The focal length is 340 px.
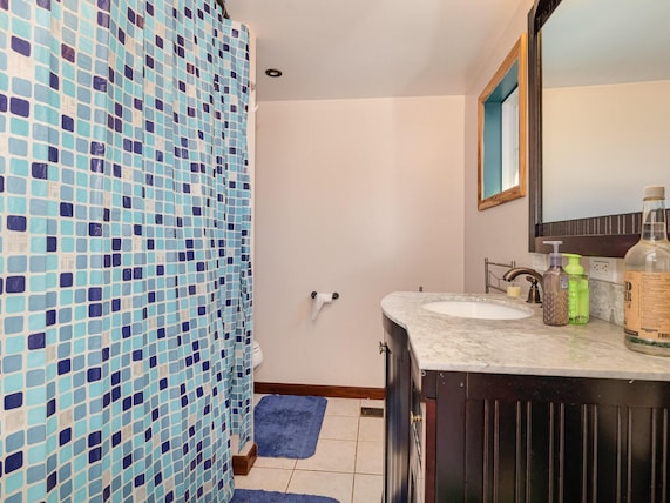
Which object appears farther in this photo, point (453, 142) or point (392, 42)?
point (453, 142)

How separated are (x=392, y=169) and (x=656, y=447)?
2.22 m

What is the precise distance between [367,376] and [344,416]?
38 centimetres

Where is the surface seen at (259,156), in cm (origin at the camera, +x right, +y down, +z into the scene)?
(-60, -76, 270)

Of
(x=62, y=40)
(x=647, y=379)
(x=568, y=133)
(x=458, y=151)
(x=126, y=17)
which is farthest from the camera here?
(x=458, y=151)

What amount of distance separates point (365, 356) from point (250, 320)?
1154mm

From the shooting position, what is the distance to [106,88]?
83cm

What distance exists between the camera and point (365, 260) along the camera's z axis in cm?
261

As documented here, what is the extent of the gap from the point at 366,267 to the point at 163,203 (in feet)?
5.69

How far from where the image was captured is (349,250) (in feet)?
8.61

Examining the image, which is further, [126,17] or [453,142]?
[453,142]

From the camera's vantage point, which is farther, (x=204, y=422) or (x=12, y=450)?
(x=204, y=422)

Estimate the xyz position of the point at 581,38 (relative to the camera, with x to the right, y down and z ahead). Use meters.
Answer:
(0.79, -0.68, 1.08)

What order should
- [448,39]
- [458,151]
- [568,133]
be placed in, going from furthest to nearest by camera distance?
1. [458,151]
2. [448,39]
3. [568,133]

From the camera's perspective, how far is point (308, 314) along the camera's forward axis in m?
2.66

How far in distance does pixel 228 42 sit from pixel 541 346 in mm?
1753

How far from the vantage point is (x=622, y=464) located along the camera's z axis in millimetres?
614

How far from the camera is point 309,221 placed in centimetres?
266

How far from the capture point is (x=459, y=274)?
2545mm

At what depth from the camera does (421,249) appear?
2.58 m

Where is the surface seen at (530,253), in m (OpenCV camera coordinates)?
(0.85, 0.01, 1.46)

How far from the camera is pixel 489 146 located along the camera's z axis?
6.63 feet

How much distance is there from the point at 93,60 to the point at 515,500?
4.33 ft
